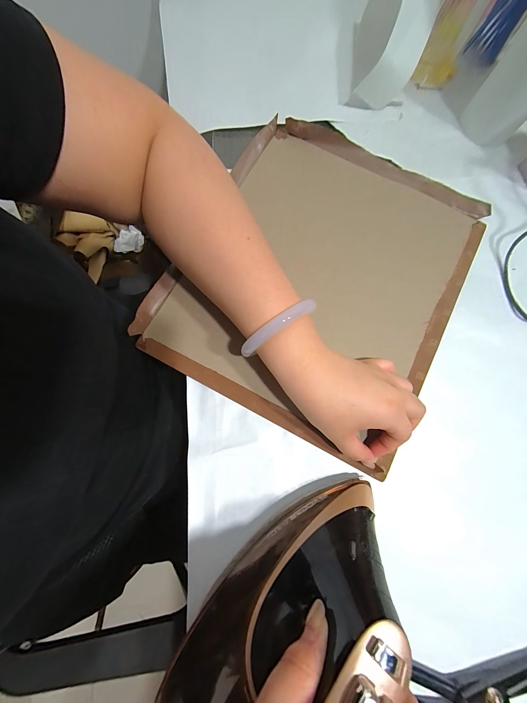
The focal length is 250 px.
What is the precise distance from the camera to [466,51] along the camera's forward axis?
38.7 cm

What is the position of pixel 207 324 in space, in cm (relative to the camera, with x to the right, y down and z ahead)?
(-6.6, -3.2, 29.1)

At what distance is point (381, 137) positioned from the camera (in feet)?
1.214

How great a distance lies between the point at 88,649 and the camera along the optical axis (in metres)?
0.328

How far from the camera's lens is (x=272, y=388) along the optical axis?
0.912 ft

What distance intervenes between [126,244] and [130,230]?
0.140 feet

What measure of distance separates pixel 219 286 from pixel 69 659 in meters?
0.524

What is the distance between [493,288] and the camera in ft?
1.019

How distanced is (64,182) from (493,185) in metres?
0.508

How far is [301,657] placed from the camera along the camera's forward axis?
0.132 metres

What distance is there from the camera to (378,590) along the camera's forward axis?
0.150 meters

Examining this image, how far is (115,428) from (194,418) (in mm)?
79

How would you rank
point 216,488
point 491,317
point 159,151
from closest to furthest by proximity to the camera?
1. point 159,151
2. point 216,488
3. point 491,317

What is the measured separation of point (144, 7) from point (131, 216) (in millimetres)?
471

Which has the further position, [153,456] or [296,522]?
[153,456]

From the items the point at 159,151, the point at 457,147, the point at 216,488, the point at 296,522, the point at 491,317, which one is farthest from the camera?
the point at 457,147

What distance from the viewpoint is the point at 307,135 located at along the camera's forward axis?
34.0 cm

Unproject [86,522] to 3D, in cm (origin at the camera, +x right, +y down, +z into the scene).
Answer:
(-17.4, 16.8, 24.1)

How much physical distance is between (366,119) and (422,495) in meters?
0.535

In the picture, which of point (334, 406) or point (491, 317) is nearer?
point (334, 406)

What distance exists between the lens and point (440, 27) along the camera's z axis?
33.4 cm

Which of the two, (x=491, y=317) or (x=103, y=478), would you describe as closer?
(x=103, y=478)

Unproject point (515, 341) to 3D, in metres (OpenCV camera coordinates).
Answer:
(0.307, -0.013, 0.298)
